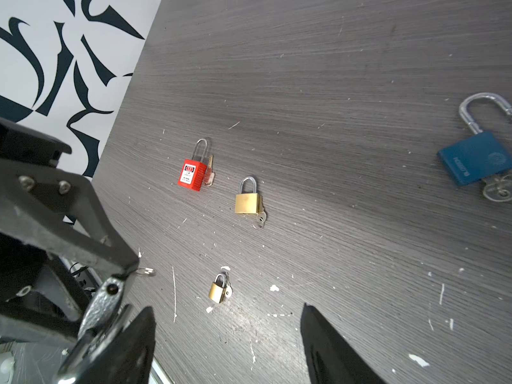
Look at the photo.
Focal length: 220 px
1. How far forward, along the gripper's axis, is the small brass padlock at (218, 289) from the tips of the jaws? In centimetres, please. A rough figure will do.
15 cm
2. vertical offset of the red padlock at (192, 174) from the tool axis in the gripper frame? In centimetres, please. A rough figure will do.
Down 5 cm
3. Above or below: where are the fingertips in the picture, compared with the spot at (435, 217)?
Below
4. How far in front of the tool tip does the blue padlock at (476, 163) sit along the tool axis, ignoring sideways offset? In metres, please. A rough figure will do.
0.11 m
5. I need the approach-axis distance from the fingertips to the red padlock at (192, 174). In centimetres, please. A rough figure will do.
28 cm
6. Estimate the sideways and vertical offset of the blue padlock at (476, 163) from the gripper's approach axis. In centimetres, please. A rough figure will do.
Right 21 cm, up 3 cm
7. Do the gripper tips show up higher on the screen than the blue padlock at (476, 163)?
No
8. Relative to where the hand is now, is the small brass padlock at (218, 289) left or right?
Left
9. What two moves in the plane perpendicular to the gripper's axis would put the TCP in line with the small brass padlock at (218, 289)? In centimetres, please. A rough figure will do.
Left 1 cm, down 16 cm
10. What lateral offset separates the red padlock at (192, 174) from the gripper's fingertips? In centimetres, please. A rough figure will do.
Left 6 cm
